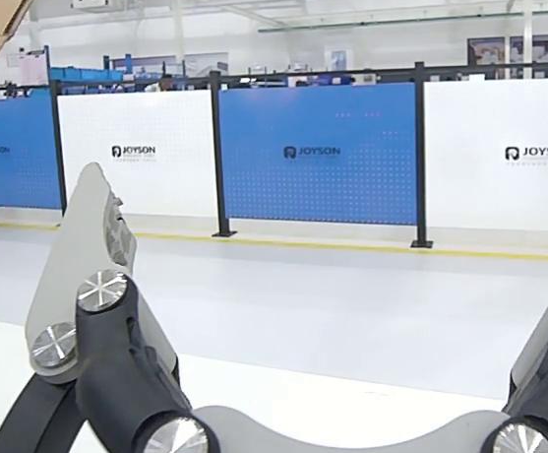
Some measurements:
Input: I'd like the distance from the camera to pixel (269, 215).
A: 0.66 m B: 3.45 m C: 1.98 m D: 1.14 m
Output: B
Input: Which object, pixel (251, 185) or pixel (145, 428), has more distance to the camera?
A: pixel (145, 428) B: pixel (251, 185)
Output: B
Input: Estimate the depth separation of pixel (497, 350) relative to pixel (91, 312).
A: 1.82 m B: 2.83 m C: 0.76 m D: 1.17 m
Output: A
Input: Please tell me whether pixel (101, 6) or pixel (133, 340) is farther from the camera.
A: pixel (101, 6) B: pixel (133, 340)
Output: A
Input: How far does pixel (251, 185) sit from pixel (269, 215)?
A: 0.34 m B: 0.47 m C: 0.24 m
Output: C
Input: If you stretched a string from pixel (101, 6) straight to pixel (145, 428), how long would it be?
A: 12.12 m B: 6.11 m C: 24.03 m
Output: B
